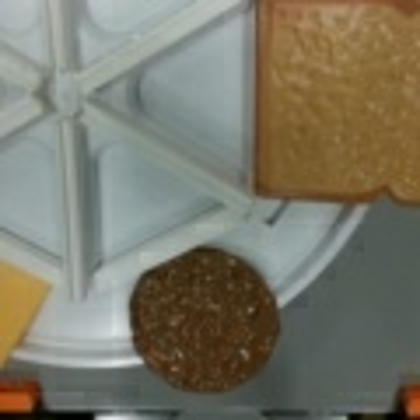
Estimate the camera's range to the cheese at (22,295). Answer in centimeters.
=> 25.3cm
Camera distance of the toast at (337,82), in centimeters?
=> 20.3cm
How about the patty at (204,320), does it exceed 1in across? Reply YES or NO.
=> YES
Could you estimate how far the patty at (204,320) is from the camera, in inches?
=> 10.0in
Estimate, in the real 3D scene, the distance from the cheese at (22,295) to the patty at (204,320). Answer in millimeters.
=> 87mm
